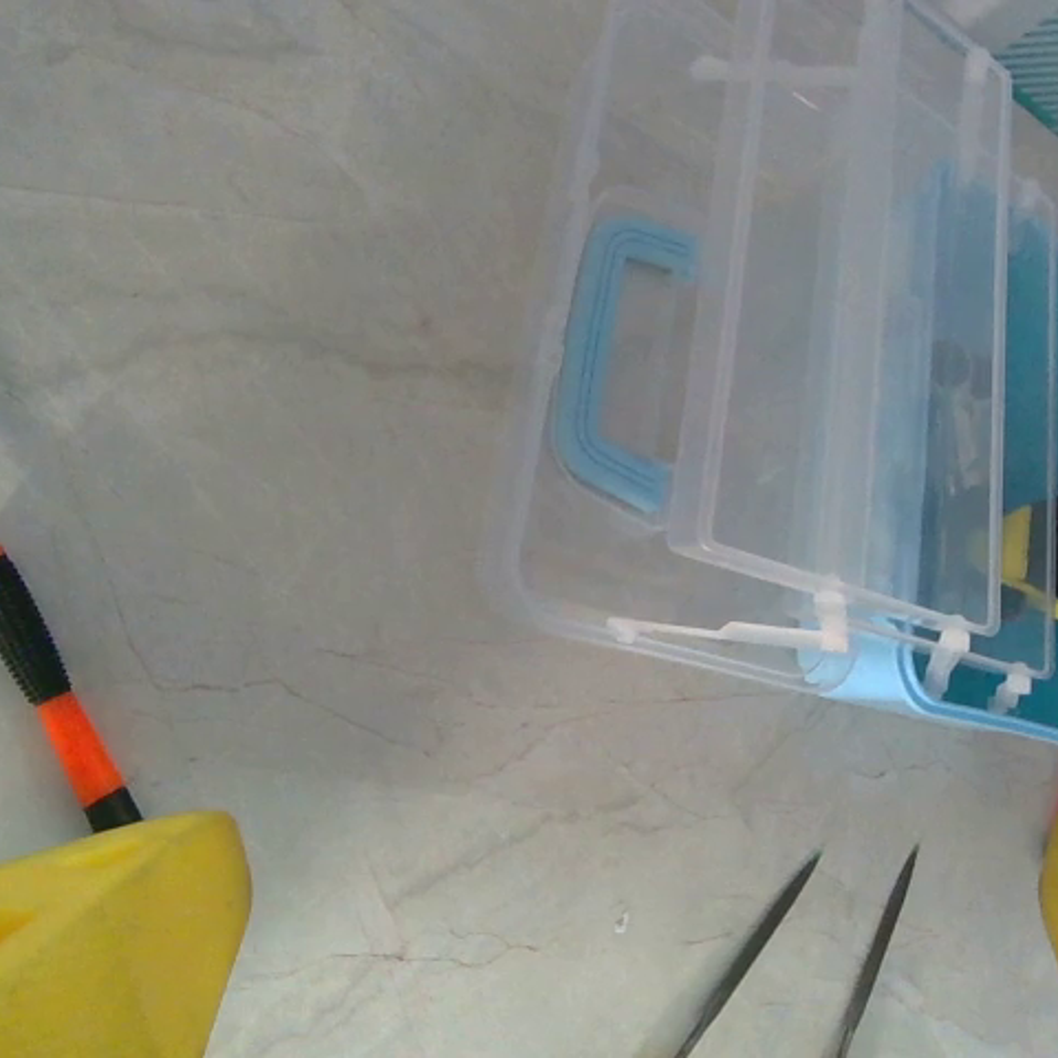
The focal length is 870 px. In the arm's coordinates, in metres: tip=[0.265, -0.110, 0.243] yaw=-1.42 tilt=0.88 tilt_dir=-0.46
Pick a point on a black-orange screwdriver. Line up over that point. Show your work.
Black-orange screwdriver: at (1, 596)
Going straight down, the gripper lands at: (234, 779)
Gap right in the picture: about -0.067 m
Gap up in the picture: about 0.051 m
Picture right, in the arm's axes = (cos(yaw), sin(yaw)) = (cos(-1.42), sin(-1.42)) = (0.150, -0.989)
Picture up, in the arm's axes = (-sin(yaw), cos(yaw)) = (0.989, 0.150)
Move = gap right * picture right + gap up * picture up = -0.067 * (0.150, -0.989) + 0.051 * (0.989, 0.150) = (0.040, 0.074) m
Goal = tip + move = (0.265, -0.110) + (0.040, 0.074) = (0.305, -0.036) m
Length of the move = sqrt(0.040^2 + 0.074^2) = 0.084 m
Lined up before the move (within 0.02 m)? 0.084 >= 0.02, so no
